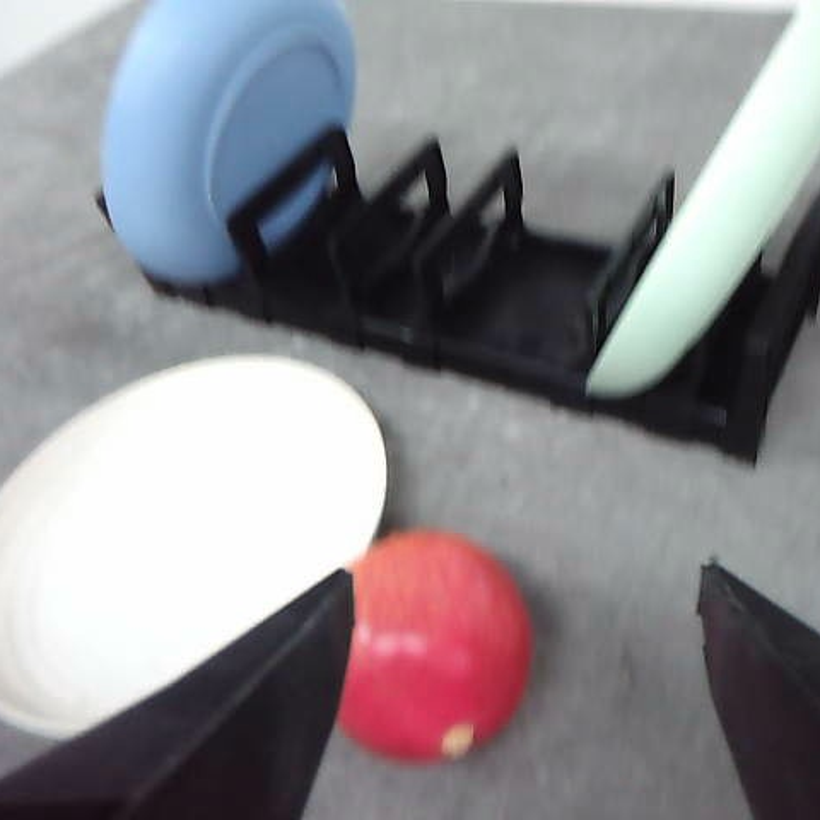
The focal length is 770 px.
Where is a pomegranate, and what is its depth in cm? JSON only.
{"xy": [431, 644], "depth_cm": 25.2}
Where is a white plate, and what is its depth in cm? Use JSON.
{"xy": [169, 513], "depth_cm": 39.1}
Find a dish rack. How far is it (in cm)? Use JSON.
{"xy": [525, 299], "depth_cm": 44.7}
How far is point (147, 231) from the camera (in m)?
0.396
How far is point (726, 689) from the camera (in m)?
0.109
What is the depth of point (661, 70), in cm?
60.4
